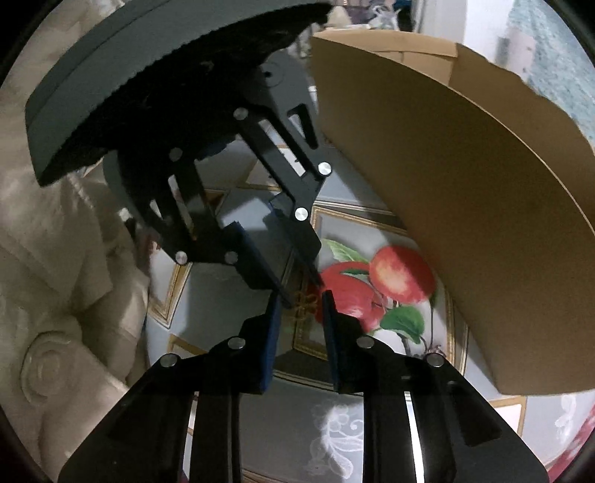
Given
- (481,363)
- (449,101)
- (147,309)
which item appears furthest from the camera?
(147,309)

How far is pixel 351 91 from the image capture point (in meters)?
0.128

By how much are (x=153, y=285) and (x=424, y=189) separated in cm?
19.7

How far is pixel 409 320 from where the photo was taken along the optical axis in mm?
120

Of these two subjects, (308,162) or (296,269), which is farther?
(296,269)

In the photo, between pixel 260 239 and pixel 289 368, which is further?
pixel 260 239

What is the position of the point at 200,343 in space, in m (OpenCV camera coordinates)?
(-0.065, 0.062, 0.124)

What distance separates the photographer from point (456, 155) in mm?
79

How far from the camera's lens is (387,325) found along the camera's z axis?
0.120 meters

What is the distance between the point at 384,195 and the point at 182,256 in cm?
13.8

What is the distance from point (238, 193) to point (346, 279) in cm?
11.2

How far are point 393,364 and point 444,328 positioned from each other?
74 millimetres

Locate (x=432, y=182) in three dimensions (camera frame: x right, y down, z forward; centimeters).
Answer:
(6.7, -3.3, 10.4)

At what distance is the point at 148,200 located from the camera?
84 mm

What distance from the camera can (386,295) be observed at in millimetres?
128

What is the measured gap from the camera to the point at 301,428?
9.6 cm

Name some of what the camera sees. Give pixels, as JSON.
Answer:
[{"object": "chain", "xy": [305, 308]}]

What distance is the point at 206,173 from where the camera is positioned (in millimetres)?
198
